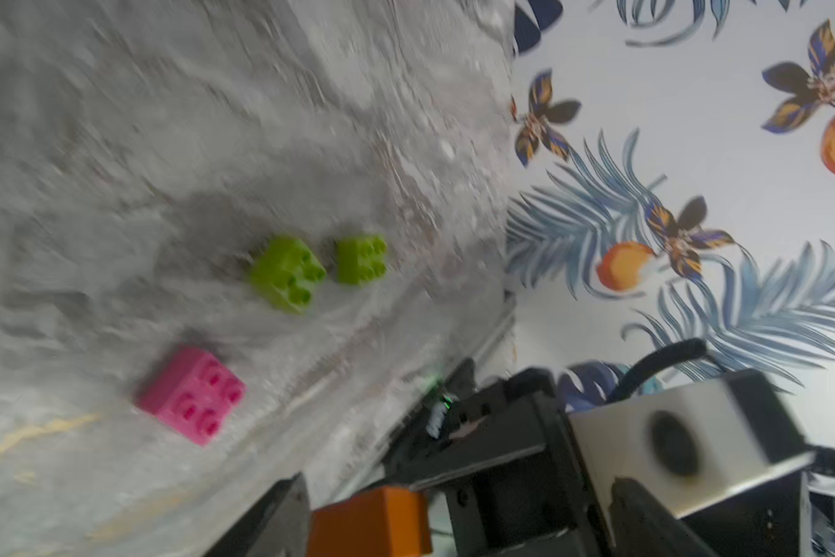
To grasp the lime green plastic brick at (285, 272), the jaws have to slide left.
Compared with the jaws, the pink brick at (194, 393) is off to the left.
Looking down the gripper's axis, the fingertips are behind the pink brick at (194, 393) by 8.8 centimeters.
In the gripper's forward direction, the gap from the tips to the lime green plastic brick at (285, 272) measures 14.2 centimeters.
